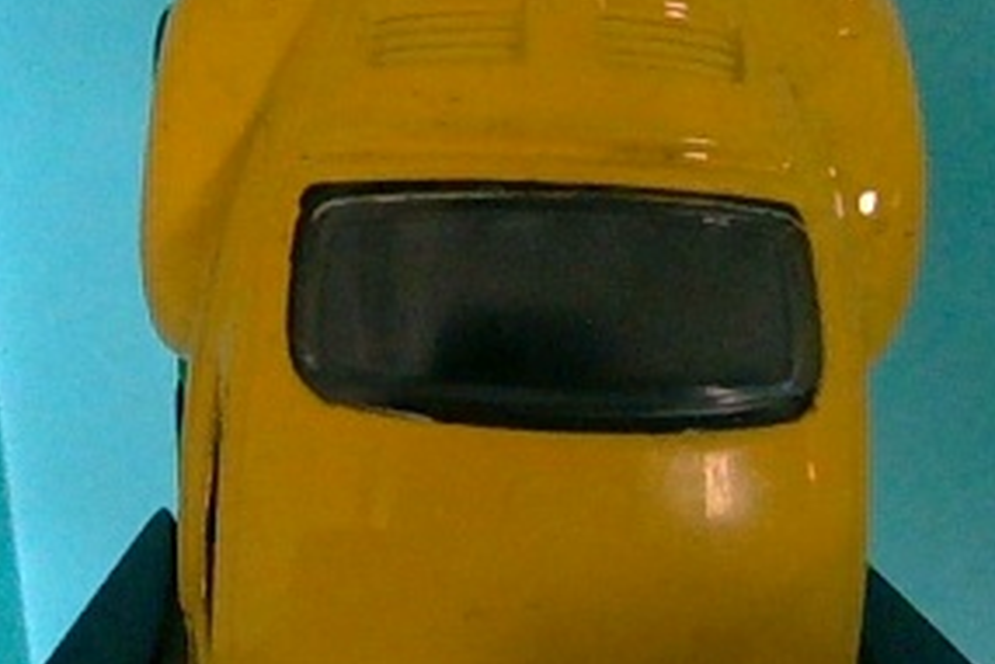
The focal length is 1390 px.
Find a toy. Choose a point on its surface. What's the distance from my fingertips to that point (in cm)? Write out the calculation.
Where the fingertips would meet: at (450, 521), depth ≈ 10.2 cm
Toy: at (520, 418), depth ≈ 6.6 cm
Forward = object depth − fingertip depth = 6.6 − 10.2 = -3.6 cm
Right of the fingertips ≈ 0.0 cm
Down from the fingertips ≈ -1.2 cm
Distance = √(forward² + right² + down²) = √((-3.6)² + 0.0² + (-1.2)²) = 3.8 cm
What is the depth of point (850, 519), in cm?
7.0
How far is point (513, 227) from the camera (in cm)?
6.7
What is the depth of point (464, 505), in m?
0.066
